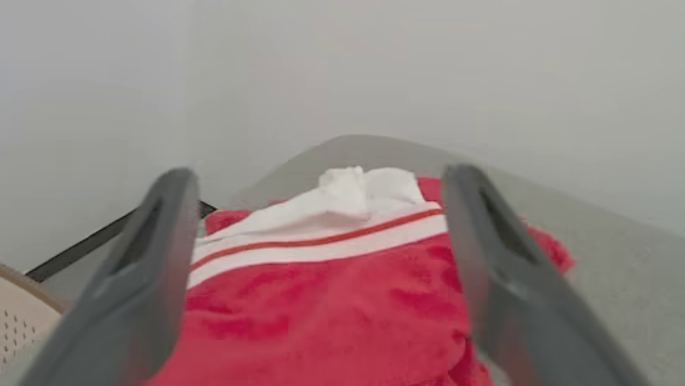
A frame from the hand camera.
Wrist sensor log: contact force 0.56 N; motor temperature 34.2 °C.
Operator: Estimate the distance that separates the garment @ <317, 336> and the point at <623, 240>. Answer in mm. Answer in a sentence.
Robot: Taking depth into account, the garment @ <317, 336> and the point at <623, 240> are 258 millimeters apart.
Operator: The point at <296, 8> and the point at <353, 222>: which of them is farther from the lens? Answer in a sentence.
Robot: In this photo, of the point at <296, 8> and the point at <353, 222>, the more distant one is the point at <296, 8>.
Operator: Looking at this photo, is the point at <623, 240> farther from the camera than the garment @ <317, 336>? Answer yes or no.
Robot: Yes
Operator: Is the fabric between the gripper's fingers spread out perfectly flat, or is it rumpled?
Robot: The fabric is rumpled.
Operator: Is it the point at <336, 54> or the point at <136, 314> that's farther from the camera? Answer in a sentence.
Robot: Given the point at <336, 54> and the point at <136, 314>, the farther one from the lens is the point at <336, 54>.
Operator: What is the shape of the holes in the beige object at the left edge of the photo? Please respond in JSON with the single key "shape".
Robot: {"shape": "round"}
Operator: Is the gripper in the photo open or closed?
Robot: The gripper is open.
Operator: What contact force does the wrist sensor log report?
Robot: 0.56 N
